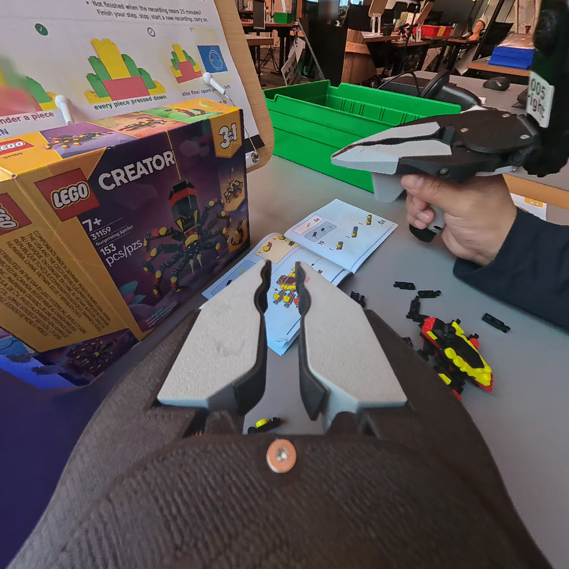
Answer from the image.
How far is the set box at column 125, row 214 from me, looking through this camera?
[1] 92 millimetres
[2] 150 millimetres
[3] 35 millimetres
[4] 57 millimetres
[2] 150 millimetres
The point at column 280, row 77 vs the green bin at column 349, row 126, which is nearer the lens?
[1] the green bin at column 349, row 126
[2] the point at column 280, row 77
[1] the green bin at column 349, row 126
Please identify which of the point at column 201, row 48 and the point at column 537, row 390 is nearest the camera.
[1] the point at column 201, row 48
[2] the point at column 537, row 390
[2] the point at column 537, row 390
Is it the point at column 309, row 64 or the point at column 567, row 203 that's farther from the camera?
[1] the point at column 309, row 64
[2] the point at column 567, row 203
[1] the point at column 309, row 64
